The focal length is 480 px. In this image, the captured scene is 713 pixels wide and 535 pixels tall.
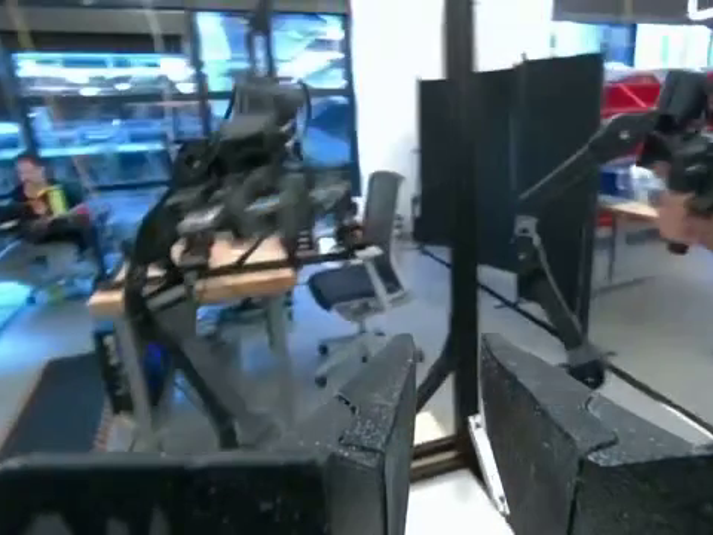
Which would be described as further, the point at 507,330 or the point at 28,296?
the point at 28,296

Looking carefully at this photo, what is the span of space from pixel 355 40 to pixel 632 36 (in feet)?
8.559

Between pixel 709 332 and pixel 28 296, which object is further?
pixel 28 296

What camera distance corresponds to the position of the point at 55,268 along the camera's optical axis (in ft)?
13.007

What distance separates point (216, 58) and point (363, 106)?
134.4 cm

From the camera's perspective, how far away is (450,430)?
0.917m

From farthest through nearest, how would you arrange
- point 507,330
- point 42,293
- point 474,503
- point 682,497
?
point 42,293
point 507,330
point 474,503
point 682,497

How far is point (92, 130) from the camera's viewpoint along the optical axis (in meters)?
4.165

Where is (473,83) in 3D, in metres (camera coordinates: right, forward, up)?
(0.163, 0.660, 0.256)

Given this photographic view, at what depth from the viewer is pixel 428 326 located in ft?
10.866

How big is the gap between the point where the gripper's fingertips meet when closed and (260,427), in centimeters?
65.9

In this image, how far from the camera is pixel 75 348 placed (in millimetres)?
3355

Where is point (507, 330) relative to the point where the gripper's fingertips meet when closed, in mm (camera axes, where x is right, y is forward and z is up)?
(1038, 3174, -421)

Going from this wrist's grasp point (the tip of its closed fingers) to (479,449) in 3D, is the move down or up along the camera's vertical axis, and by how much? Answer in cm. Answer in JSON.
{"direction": "down", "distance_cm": 28.3}

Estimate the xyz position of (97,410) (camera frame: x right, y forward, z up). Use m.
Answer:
(-1.366, 2.664, -0.761)

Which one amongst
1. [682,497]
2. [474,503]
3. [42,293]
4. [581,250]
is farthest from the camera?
[42,293]

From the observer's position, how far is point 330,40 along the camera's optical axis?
13.925 feet

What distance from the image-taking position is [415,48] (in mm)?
4091

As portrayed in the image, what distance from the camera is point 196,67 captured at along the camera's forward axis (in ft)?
14.183

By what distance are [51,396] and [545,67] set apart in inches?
134.22

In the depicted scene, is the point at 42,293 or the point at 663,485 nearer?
the point at 663,485

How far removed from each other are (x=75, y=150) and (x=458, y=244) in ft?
14.032

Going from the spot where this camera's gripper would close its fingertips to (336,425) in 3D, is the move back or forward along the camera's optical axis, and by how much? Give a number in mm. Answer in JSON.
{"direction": "back", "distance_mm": 43}

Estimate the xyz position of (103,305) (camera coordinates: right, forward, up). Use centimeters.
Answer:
(-76.6, 153.5, -11.6)

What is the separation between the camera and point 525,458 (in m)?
0.072

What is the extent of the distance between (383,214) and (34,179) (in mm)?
2773

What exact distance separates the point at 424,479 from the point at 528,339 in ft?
8.384
